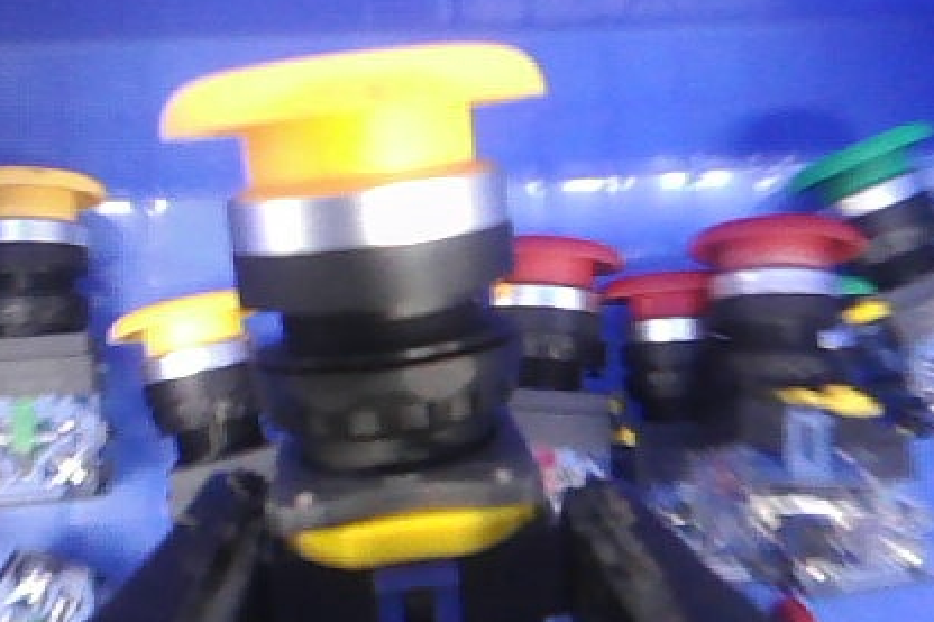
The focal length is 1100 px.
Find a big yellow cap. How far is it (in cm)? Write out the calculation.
Position in the image: (337, 122)
Edges: (346, 54), (363, 186)
Apparent size = sqrt((363 - 346)^2 + (186 - 54)^2) = 133 px
Actual size ≈ 1.2 cm
Distance from the camera = focal length * actual size / apparent size = 1100 * 1.2 / 133 = 9.9 cm
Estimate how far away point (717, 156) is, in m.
0.310
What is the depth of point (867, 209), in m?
0.284
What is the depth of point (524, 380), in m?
0.269
